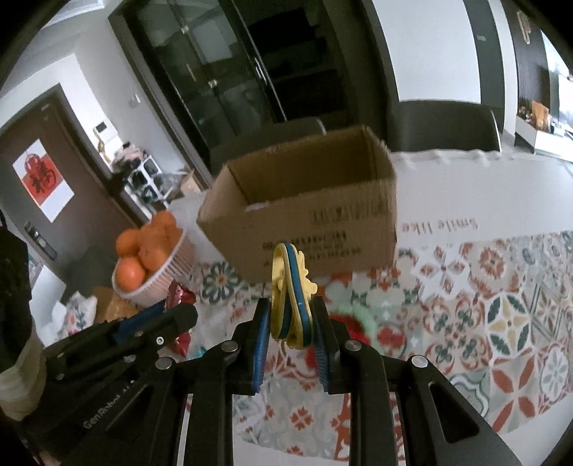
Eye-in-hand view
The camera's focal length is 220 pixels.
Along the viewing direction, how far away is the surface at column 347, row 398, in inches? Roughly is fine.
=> Roughly 8in.
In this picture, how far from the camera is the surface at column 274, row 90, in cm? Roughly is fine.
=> It's roughly 115cm from the lens.
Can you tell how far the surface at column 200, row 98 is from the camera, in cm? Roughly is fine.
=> Somewhere near 122cm.
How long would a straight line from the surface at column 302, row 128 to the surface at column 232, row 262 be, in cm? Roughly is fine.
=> That's roughly 40cm.
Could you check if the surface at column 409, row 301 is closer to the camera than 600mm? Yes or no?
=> Yes.
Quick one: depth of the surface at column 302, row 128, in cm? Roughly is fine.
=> I'd say 51cm.
